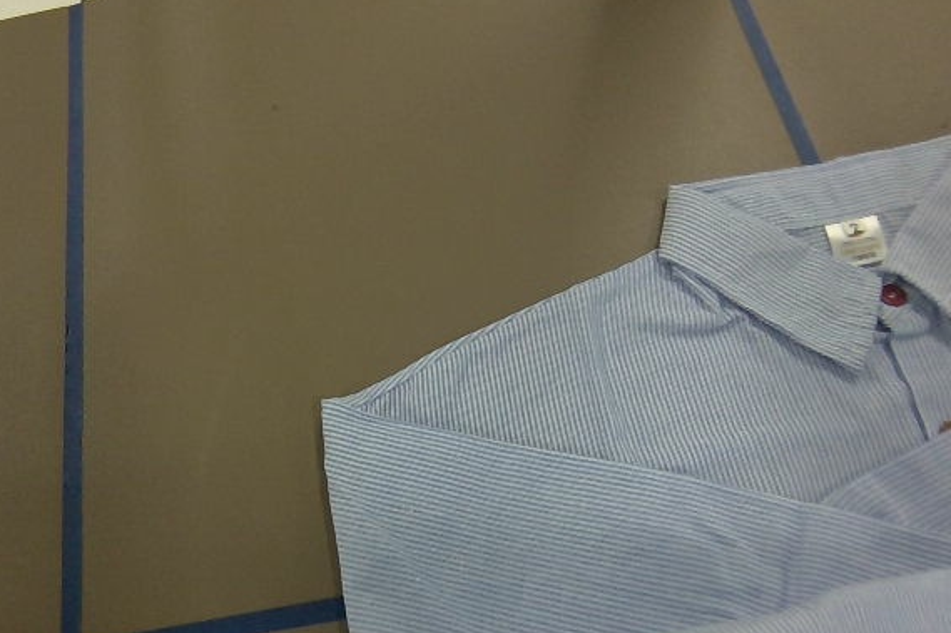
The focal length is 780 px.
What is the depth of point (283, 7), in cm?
47.8
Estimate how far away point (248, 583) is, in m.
0.353
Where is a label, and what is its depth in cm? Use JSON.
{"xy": [856, 239], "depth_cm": 38.2}
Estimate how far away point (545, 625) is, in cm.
33.2
